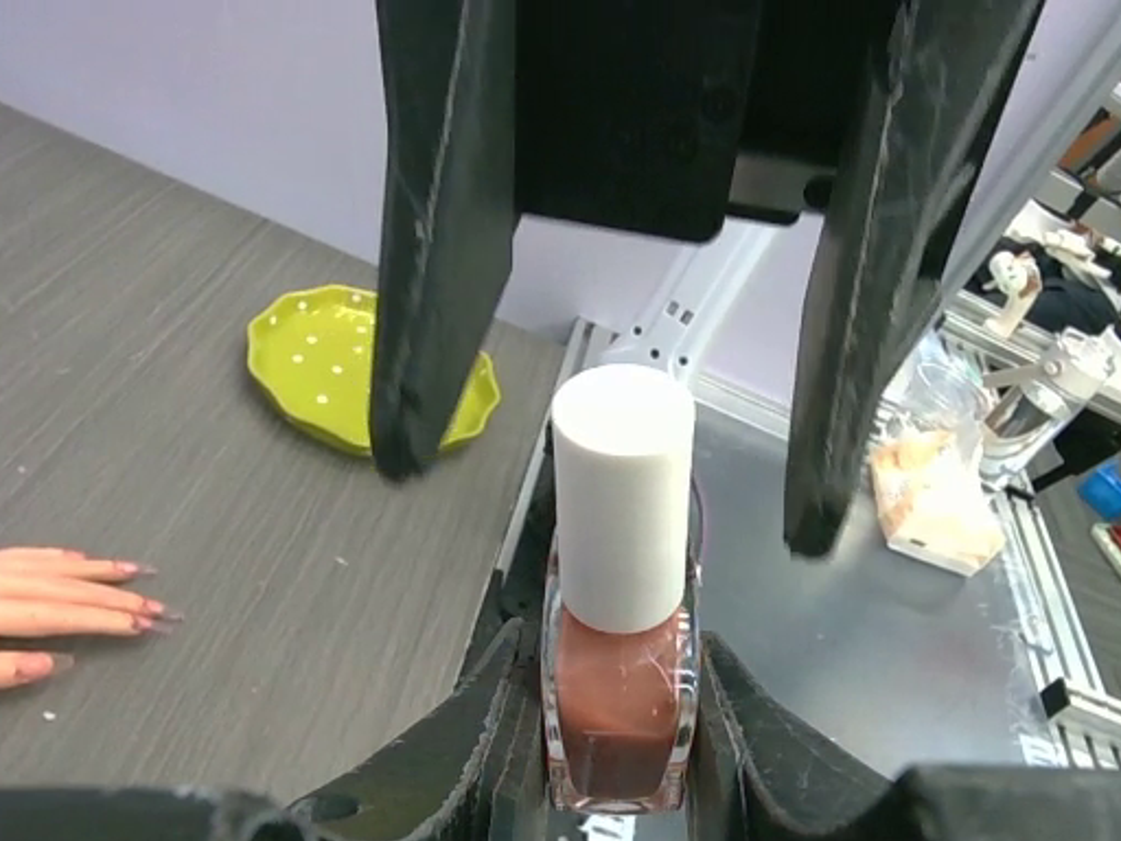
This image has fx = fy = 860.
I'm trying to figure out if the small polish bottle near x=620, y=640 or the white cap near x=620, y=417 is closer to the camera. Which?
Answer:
white cap
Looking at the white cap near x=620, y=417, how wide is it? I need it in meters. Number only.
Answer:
0.014
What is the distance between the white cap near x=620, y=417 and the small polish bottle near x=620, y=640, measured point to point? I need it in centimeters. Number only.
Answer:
3.2
